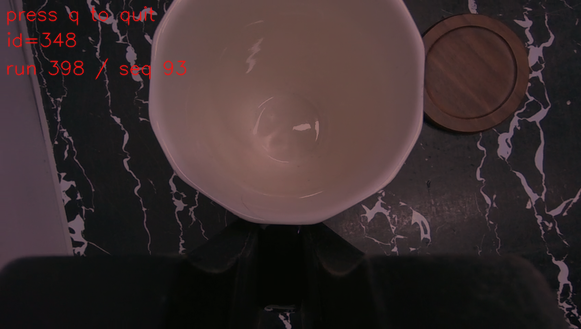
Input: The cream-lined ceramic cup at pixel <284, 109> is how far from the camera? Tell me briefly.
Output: Depth: 13.3 cm.
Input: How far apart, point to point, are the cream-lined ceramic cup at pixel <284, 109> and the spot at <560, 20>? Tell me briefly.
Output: Looks like 24.4 cm.
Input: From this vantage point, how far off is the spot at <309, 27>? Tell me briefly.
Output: Close to 10.6 cm.
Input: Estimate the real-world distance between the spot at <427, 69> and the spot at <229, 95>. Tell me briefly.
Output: About 17.1 cm.
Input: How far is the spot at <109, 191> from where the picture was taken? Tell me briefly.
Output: I'd estimate 23.6 cm.
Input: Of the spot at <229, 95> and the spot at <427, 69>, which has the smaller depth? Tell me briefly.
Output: Going with the spot at <229, 95>.
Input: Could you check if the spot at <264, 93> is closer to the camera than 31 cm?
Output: Yep
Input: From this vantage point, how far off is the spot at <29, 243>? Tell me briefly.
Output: Roughly 23.6 cm.
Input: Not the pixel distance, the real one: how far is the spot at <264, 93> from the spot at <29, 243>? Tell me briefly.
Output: Roughly 24.4 cm.
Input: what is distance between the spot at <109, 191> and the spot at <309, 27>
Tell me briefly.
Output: Estimated: 21.1 cm.
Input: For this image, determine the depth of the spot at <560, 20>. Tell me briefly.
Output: That's 22.3 cm.
